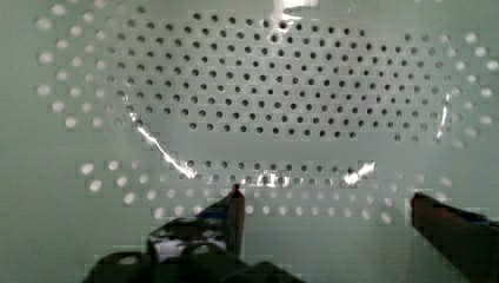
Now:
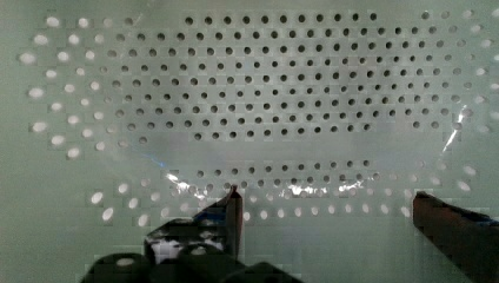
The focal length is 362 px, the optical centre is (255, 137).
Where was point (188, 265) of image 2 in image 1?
on the gripper
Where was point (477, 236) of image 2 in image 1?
on the gripper
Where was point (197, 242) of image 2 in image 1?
on the gripper
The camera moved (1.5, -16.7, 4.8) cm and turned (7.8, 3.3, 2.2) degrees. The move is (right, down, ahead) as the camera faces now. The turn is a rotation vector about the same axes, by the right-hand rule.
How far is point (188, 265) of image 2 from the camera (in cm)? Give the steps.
Match in image 1: it moves with the camera, so can't triangulate
Depth by eye ≈ 9.8 cm
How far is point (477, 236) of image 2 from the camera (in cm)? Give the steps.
Match in image 1: it moves with the camera, so can't triangulate
Depth by eye ≈ 12.4 cm
